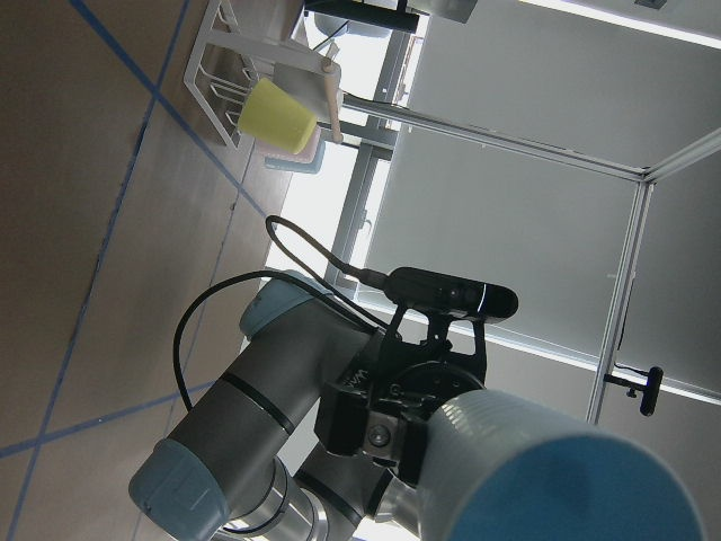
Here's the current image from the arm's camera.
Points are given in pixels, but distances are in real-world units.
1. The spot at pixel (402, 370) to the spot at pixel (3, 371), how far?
about 35.8 centimetres
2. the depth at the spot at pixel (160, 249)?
about 71.5 centimetres
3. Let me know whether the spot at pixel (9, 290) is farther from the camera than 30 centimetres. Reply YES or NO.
YES
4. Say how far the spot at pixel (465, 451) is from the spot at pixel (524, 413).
about 2.9 centimetres
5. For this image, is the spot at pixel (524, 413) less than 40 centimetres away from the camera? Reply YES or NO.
YES
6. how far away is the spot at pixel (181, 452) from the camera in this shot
about 43.0 centimetres
